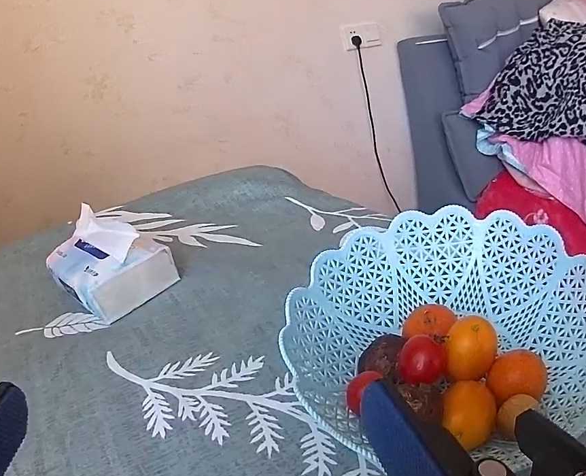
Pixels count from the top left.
the surface at (466, 26) depth value (cm) = 131
more remote of the surface at (311, 345) and the surface at (354, 184) = surface at (354, 184)
lens-to-surface at (427, 234) distance (cm) = 32
far object the surface at (440, 467) vs the surface at (193, 183) = surface at (193, 183)
